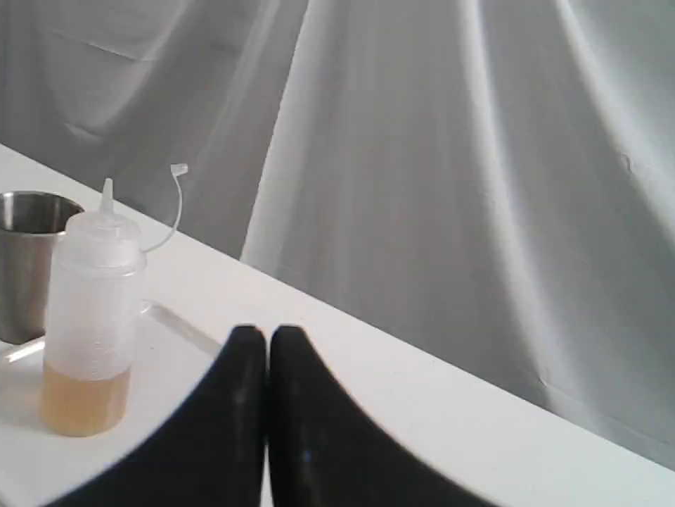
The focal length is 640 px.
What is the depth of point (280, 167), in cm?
159.0
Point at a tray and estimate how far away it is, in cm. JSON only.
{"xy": [31, 463], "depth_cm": 48.3}
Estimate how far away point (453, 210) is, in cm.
138.4
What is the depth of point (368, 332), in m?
0.756
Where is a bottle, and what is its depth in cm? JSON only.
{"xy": [93, 308], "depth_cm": 46.4}
